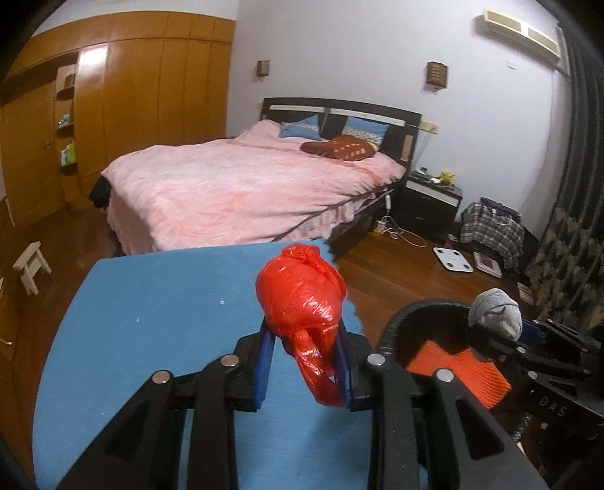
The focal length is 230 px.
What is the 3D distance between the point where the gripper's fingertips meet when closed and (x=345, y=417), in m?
0.201

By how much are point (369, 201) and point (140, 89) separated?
2.925 metres

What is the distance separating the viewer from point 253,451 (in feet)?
0.617

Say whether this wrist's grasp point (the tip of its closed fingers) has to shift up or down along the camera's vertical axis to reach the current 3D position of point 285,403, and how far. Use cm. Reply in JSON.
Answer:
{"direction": "down", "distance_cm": 14.8}

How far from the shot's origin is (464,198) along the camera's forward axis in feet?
5.464

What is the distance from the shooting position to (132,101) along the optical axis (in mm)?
1716

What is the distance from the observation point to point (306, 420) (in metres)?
0.229

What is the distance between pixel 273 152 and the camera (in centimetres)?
147.5

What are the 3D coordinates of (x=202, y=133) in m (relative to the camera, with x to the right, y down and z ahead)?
(-1.453, -1.800, 2.813)

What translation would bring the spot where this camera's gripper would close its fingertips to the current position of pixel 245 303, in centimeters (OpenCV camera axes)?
(-9.7, 4.5, 25.4)

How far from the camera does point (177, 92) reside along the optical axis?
7.035 feet

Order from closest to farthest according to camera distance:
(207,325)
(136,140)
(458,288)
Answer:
1. (207,325)
2. (458,288)
3. (136,140)

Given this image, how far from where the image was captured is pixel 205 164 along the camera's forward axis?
1.088m

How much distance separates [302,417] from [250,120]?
3358 millimetres

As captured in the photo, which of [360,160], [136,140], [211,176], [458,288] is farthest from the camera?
[136,140]

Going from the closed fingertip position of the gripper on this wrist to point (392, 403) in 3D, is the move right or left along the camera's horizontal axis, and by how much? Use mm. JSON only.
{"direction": "right", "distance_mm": 26}

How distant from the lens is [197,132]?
273.9 cm

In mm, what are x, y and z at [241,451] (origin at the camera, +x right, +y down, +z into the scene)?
(-68, 219, 185)

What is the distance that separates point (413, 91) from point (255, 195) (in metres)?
1.908

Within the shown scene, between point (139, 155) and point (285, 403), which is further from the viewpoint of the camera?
point (139, 155)

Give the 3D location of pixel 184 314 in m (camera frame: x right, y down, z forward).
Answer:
(-0.197, 0.096, 0.345)

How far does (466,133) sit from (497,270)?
3.926ft

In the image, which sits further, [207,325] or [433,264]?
[433,264]

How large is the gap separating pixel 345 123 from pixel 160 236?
6.614 ft

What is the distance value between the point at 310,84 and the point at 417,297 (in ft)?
7.883

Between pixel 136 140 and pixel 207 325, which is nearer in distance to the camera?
pixel 207 325

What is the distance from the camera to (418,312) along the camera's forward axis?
0.381m
